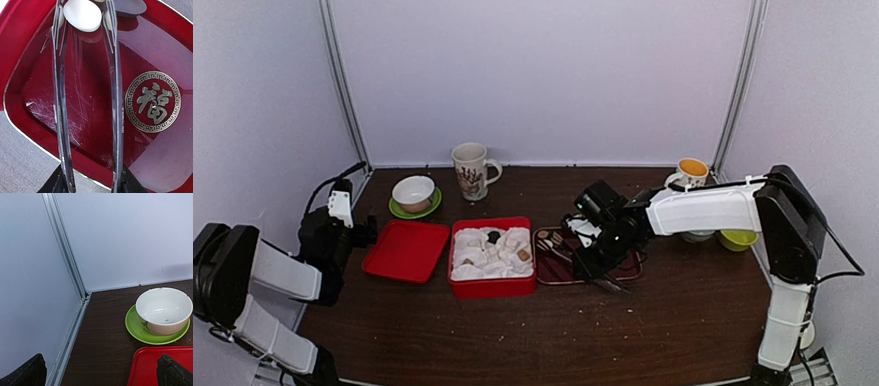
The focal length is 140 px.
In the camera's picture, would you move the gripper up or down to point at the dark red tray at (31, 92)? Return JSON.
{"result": "up"}

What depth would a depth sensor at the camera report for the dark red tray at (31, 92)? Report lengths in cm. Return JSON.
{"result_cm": 12.4}

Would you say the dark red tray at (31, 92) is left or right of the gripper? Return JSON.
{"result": "left"}

